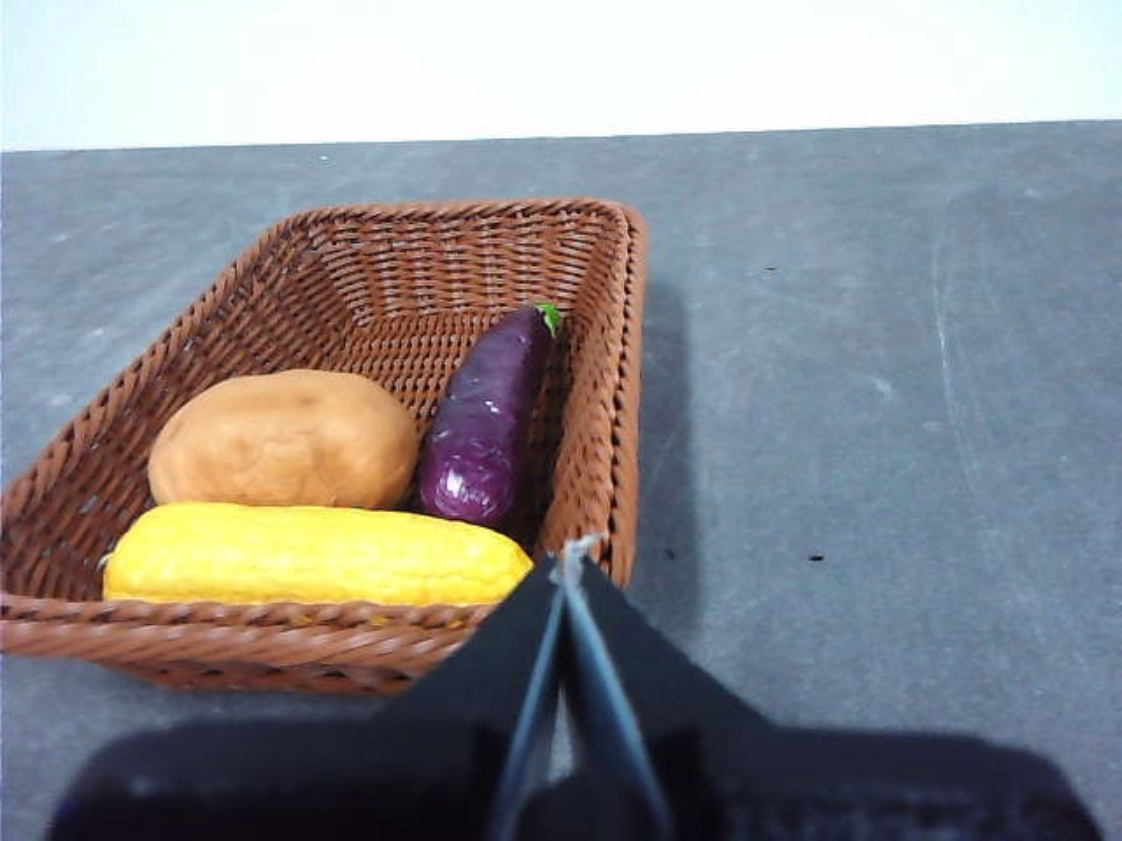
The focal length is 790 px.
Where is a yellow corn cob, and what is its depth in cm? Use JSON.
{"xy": [232, 552], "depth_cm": 23.1}
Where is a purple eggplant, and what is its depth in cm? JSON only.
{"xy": [474, 454], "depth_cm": 26.2}
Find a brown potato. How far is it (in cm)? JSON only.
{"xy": [290, 437], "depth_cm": 25.2}
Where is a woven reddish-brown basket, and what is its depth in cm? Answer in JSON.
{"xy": [383, 293], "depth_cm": 42.6}
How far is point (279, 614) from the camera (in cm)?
19.3
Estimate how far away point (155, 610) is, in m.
0.20
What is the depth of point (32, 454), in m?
0.36
